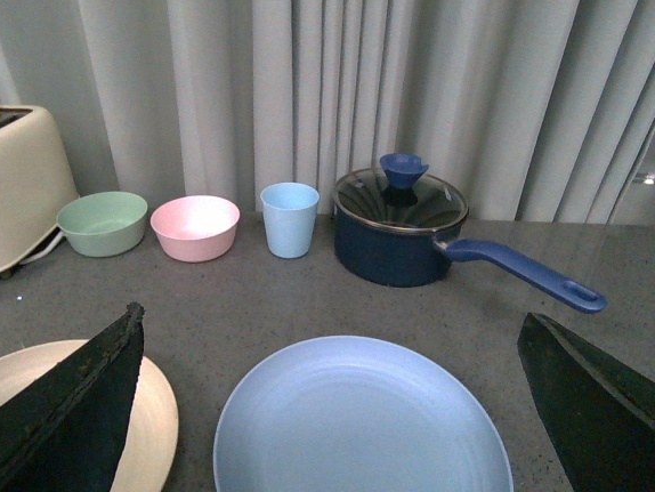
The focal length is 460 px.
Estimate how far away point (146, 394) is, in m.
0.380
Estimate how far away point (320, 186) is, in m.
0.687
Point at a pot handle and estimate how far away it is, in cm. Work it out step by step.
Location: (525, 272)
Endpoints: (434, 236), (607, 303)
Apparent size = √((607 − 434)² + (303 − 236)²) = 186 px
True size ≈ 17.8 cm
Depth = focal length × true size / apparent size = 460 × 17.8 / 186 = 44.0 cm
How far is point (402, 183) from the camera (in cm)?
55.2
